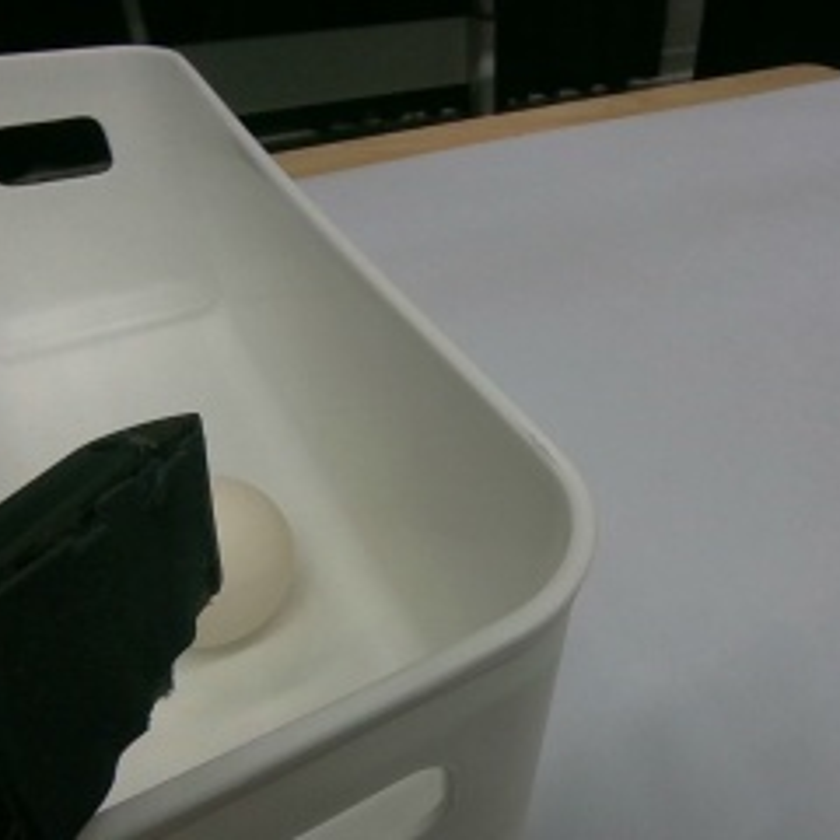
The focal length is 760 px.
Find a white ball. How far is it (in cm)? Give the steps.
Location: (257, 551)
Endpoints: (240, 640), (256, 487)
Apparent size = √((256 - 240)² + (640 - 487)²) = 154 px
True size ≈ 3.9 cm
Distance = focal length × true size / apparent size = 760 × 3.9 / 154 = 19.2 cm
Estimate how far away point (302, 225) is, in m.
0.170
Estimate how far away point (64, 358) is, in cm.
27.9
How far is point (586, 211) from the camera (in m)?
0.401
